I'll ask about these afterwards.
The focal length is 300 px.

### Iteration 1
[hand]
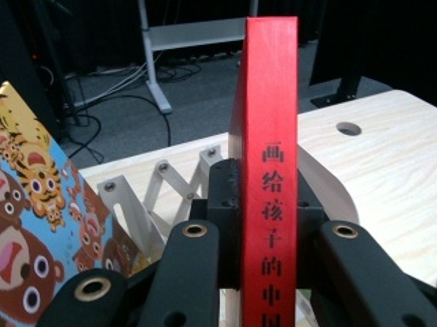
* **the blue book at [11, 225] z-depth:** 0.15 m.
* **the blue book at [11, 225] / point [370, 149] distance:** 0.55 m.

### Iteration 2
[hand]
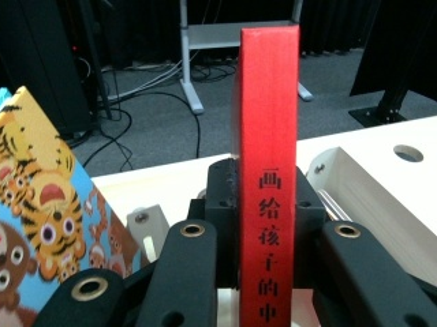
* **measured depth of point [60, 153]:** 0.15 m.
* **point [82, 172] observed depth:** 0.16 m.
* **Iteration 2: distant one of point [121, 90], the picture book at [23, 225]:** Point [121, 90].
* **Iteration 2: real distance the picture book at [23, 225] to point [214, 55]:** 2.44 m.
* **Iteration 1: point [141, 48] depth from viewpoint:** 2.28 m.
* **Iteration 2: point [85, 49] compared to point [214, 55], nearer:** Point [85, 49].
